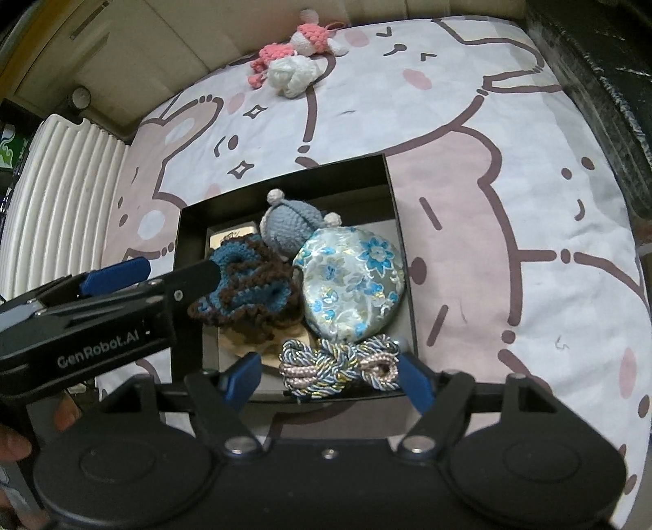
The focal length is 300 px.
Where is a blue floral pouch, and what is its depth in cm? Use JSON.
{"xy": [354, 277], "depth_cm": 23.0}
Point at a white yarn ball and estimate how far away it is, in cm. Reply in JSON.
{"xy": [275, 195], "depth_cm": 24.3}
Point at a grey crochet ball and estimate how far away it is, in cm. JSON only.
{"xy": [288, 223], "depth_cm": 24.0}
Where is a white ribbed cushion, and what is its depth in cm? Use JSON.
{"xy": [80, 188], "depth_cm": 36.7}
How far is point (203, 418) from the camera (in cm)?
6.4
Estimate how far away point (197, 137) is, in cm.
38.1
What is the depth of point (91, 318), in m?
0.09
